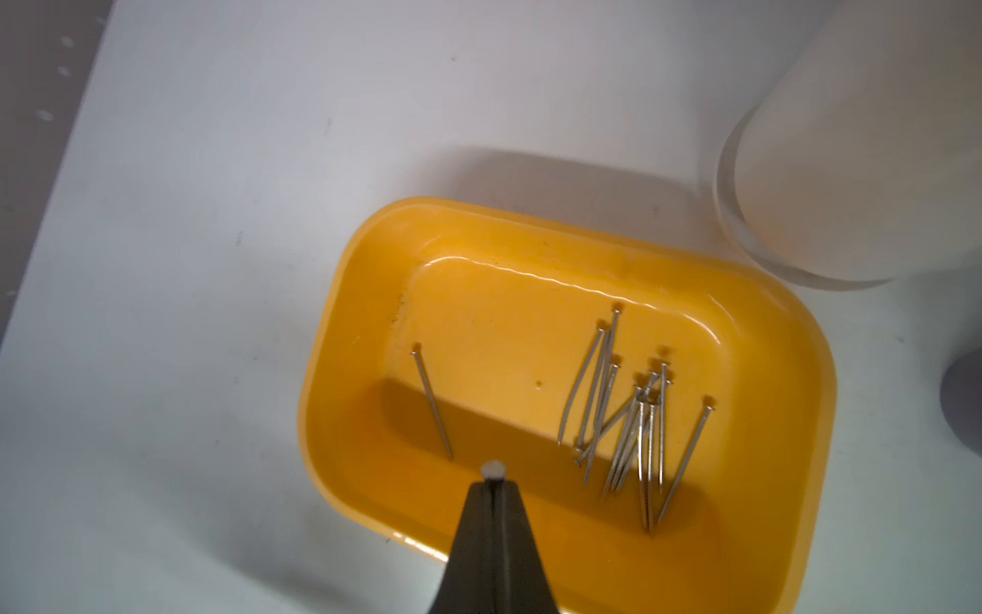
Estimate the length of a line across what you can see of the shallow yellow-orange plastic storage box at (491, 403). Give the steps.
Actual span: about 24.3 cm
Endpoints: (309, 364), (824, 475)
Apparent span = sqrt((824 - 309)^2 + (475 - 364)^2) = 527 px
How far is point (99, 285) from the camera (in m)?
0.31
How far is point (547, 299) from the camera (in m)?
0.23
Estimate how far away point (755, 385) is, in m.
0.19
